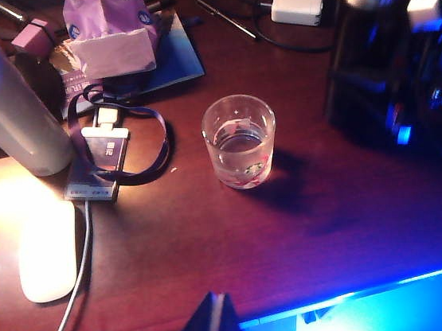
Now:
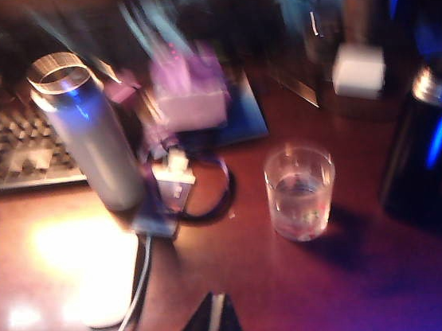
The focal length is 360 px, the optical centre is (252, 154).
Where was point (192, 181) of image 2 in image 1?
[125, 135]
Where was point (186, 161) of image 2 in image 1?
[115, 112]
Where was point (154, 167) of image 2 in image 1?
[78, 122]
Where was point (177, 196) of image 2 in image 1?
[110, 153]
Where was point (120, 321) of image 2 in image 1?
[69, 293]
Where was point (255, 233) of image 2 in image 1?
[199, 185]
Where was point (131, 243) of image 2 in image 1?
[67, 210]
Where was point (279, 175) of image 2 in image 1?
[217, 125]
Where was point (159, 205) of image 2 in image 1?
[91, 166]
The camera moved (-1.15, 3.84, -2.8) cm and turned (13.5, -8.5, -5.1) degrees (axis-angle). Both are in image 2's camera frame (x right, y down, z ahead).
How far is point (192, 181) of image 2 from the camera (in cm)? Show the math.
Match in image 1: (125, 135)
Lens distortion: small
With the camera's turn undone = (125, 135) rotated by (-13.5, 8.5, 5.1) degrees = (180, 211)
Shift in y = 211 - 181 = 30 px
Pixels from centre = 211 - 154 = 57 px
Depth = (focal length × move down - pixels from centre × move ahead) / shift = (360 × 3.84 - 57 × (-2.8)) / 30 = (1382.4 - (-159.6)) / 30 = 1542 / 30 = 51.4 cm
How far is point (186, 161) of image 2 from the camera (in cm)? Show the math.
Match in image 1: (115, 112)
Lens distortion: small
With the camera's turn undone = (115, 112) rotated by (-13.5, 8.5, 5.1) degrees = (174, 188)
Shift in y = 188 - 161 = 27 px
Pixels from centre = 188 - 154 = 34 px
Depth = (focal length × move down - pixels from centre × move ahead) / shift = (360 × 3.84 - 34 × (-2.8)) / 27 = (1382.4 - (-95.2)) / 27 = 1477.6 / 27 = 54.7 cm
